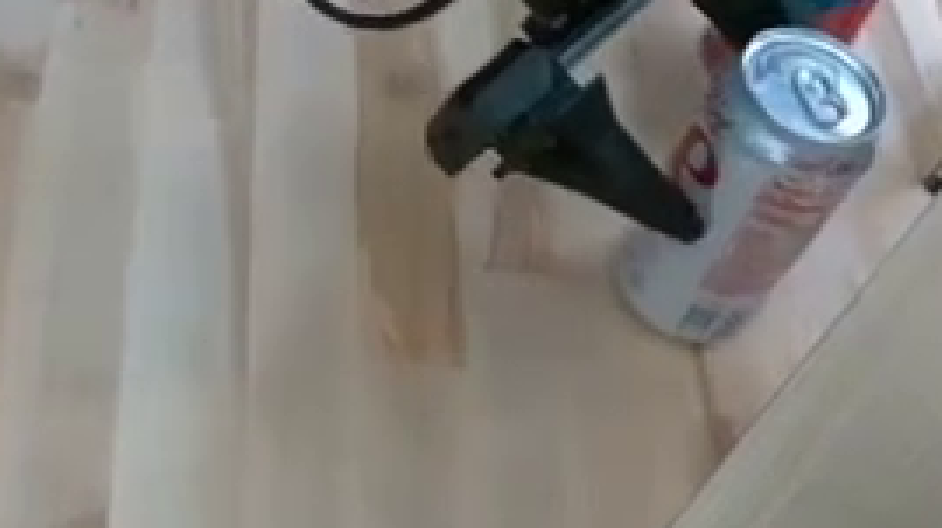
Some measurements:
Query: Please tell me how long the silver Diet Coke can at (775, 148) is. Roughly is fine.
Result: 12 cm
